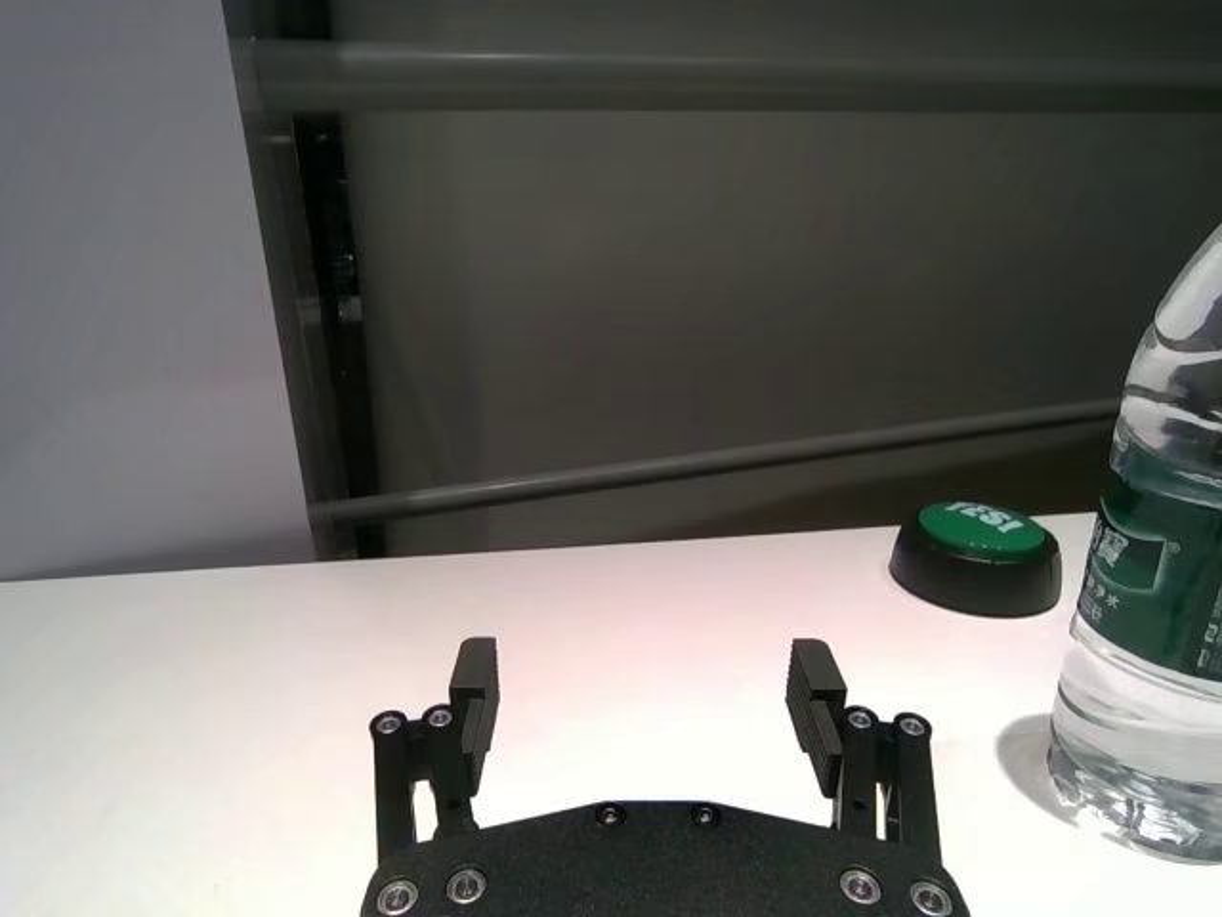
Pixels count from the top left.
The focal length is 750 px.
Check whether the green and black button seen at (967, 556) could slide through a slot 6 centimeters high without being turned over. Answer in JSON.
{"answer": true}
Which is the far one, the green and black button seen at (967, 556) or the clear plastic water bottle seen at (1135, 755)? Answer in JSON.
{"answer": "green and black button"}
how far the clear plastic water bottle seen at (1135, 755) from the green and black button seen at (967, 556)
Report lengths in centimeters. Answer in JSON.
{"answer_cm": 15.2}
